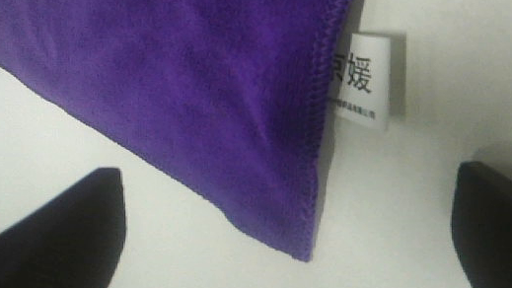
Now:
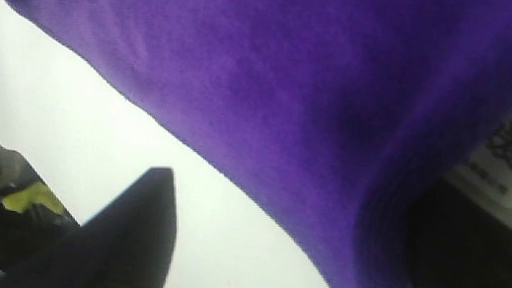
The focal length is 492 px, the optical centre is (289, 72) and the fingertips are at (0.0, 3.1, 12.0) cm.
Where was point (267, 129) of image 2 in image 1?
[144, 89]
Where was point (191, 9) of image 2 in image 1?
[86, 4]
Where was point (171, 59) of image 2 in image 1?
[74, 51]
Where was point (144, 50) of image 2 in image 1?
[54, 49]
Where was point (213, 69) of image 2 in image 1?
[104, 50]
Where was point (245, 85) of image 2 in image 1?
[124, 56]
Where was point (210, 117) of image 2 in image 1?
[103, 92]
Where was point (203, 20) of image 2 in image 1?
[93, 10]
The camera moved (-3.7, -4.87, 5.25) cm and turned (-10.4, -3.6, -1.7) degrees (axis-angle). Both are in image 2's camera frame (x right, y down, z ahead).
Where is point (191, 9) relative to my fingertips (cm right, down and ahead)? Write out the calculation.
Match in image 1: (86, 4)
Lens distortion: small
Corrected for the turn = (86, 4) rotated by (10.4, 3.6, 1.7) degrees = (117, -93)
Disparity in y = -93 − 9 = -102 px
Pixels from centre = -93 − 72 = -165 px
Depth = (focal length × move down − pixels from centre × move ahead) ÷ disparity = (492 × (-4.87) − (-165) × 5.25) ÷ (-102) = (-2396.04 − (-866.25)) ÷ (-102) = -1529.79 ÷ (-102) = 15.0 cm
Right of the camera = (x − centre x) × depth ÷ focal length = (191 − 289) × 15.0 ÷ 492 = -3.0 cm
Down from the camera = (y − centre y) × depth ÷ focal length = (9 − 72) × 15.0 ÷ 492 = -1.9 cm
From the fingertips = (right, down, depth) − fingertips = (-3.0, -1.9, 15.0) − (0.0, 3.1, 12.0) = (-3.0, -5.0, 3.0) cm
Between the fingers? no
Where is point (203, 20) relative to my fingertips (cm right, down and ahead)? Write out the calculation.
Match in image 1: (93, 10)
Lens distortion: small
Corrected for the turn = (93, 10) rotated by (10.4, 3.6, 1.7) degrees = (124, -87)
Disparity in y = -87 − 20 = -107 px
Pixels from centre = -87 − 72 = -159 px
Depth = (focal length × move down − pixels from centre × move ahead) ÷ disparity = (492 × (-4.87) − (-159) × 5.25) ÷ (-107) = (-2396.04 − (-834.75)) ÷ (-107) = -1561.29 ÷ (-107) = 14.6 cm
Right of the camera = (x − centre x) × depth ÷ focal length = (203 − 289) × 14.6 ÷ 492 = -2.6 cm
Down from the camera = (y − centre y) × depth ÷ focal length = (20 − 72) × 14.6 ÷ 492 = -1.5 cm
From the fingertips = (right, down, depth) − fingertips = (-2.6, -1.5, 14.6) − (0.0, 3.1, 12.0) = (-2.6, -4.6, 2.6) cm
Between the fingers? no
